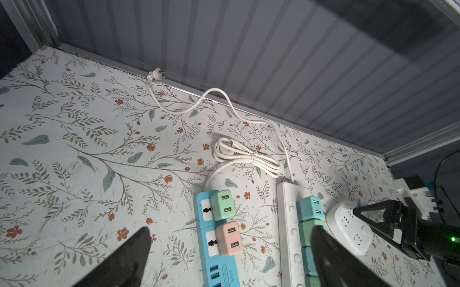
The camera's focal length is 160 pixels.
Where is the teal plug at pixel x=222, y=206 located with respect to the camera? Answer as x, y, z in centimetres, with axes x right, y down, z forward. -> (-1.2, 9.4, 25.7)
If the camera's axes are x right, y down, z forward, what are the coordinates of the blue power strip relative to the camera, in centimetres? -> (-1.7, 18.3, 25.7)
